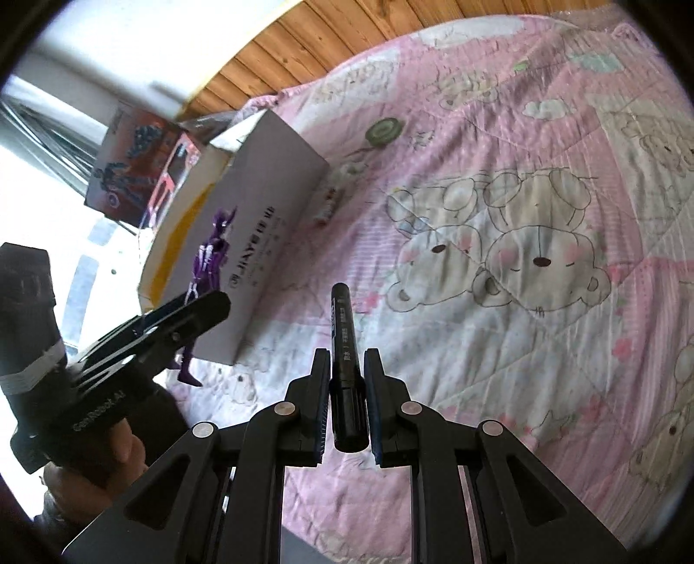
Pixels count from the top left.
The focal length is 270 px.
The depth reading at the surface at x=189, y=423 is 34 centimetres.
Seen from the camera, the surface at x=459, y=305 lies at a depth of 18 centimetres.
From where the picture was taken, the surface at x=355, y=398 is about 10 centimetres away.
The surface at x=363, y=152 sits 31 centimetres from the camera.
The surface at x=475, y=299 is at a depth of 18 centimetres.
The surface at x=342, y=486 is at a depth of 18 centimetres.
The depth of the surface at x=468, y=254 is 19 centimetres.
